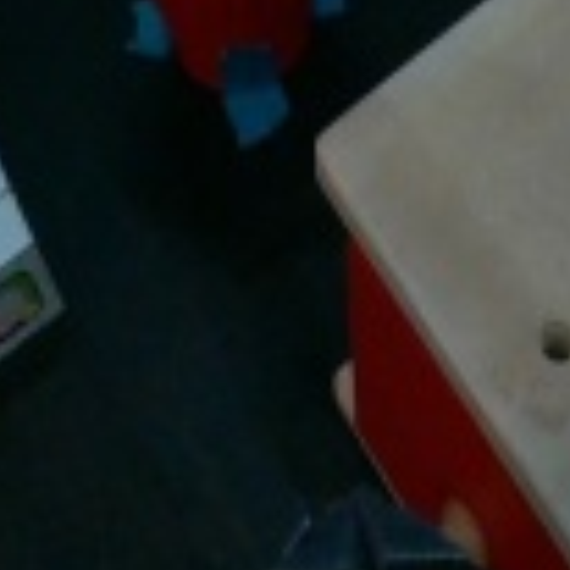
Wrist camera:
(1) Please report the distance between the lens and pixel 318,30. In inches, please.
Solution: The estimated depth of pixel 318,30 from the camera is 14.9 in.
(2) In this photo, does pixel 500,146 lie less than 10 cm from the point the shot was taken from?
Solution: no
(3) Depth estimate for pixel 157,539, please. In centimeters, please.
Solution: From where the picture was taken, pixel 157,539 is about 29.0 cm away.
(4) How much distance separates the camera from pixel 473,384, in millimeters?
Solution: The distance from the camera to pixel 473,384 is 193 mm.
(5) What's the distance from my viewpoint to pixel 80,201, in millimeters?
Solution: Along the camera's viewing axis, pixel 80,201 is 353 mm out.
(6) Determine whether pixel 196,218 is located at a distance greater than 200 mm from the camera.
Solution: yes
